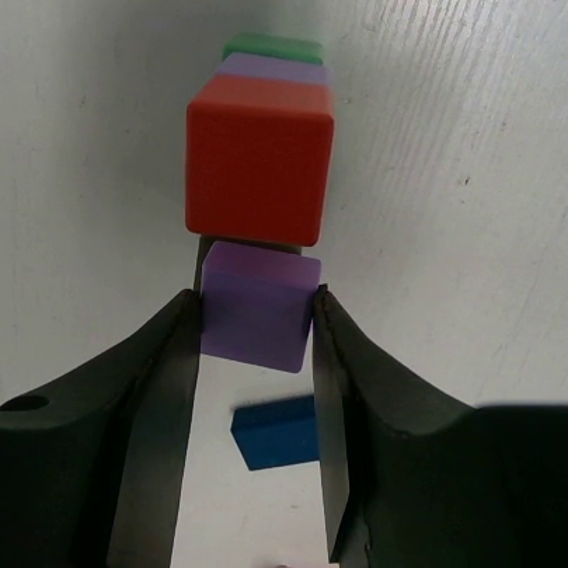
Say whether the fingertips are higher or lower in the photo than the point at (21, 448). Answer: The fingertips are higher in the photo.
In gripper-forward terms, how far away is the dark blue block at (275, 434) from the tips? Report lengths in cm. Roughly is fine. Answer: It's 1 cm.
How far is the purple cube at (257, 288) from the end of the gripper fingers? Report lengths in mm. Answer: About 10 mm straight-line.
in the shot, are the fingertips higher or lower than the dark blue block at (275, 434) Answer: In the shot, the fingertips appear higher than the dark blue block at (275, 434).
